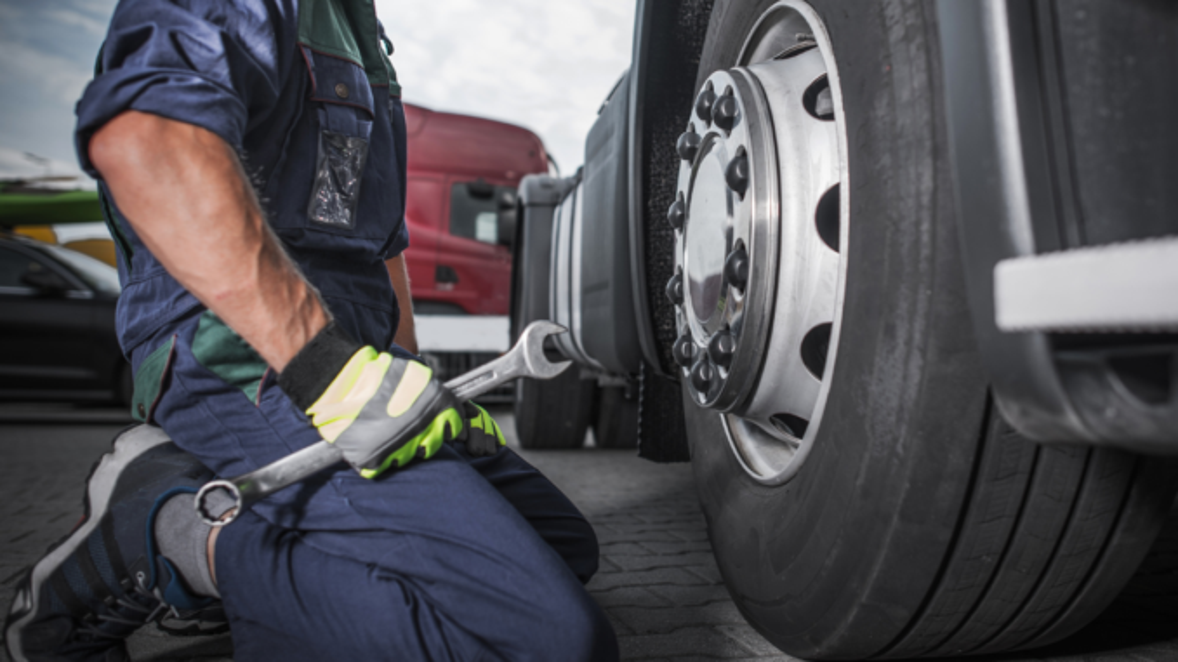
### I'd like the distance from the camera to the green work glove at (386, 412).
42.5 inches

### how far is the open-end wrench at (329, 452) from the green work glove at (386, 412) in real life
3.6 inches

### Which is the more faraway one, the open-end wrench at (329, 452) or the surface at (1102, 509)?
The open-end wrench at (329, 452)

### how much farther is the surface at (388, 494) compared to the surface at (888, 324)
9.6 inches

